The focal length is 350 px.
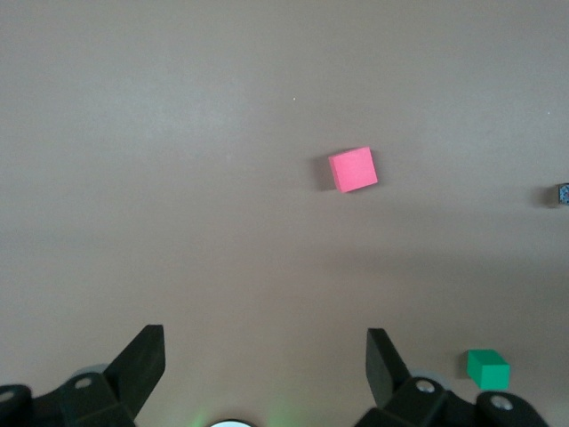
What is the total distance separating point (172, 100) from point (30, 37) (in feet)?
0.831

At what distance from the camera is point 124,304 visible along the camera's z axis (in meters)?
0.657

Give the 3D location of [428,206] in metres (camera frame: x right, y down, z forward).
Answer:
(0.253, -0.019, 0.614)

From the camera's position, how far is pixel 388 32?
1.843 ft

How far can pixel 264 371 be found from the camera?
678mm

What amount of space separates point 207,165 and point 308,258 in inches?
9.75

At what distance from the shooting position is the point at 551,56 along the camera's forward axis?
1.852 feet

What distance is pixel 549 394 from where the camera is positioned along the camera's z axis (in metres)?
0.679

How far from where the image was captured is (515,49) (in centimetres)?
56.3

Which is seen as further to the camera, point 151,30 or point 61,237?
point 61,237

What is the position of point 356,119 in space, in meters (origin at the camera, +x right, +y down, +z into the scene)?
(0.119, -0.167, 0.588)

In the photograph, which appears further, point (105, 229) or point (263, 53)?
point (105, 229)

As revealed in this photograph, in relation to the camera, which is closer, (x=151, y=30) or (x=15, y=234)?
(x=151, y=30)

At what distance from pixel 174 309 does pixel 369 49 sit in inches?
22.86

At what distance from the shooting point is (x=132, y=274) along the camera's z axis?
0.646m

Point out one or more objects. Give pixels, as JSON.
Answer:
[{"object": "button", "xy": [562, 194]}]

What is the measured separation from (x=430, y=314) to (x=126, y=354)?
2.092 feet

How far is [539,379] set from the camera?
2.210 feet
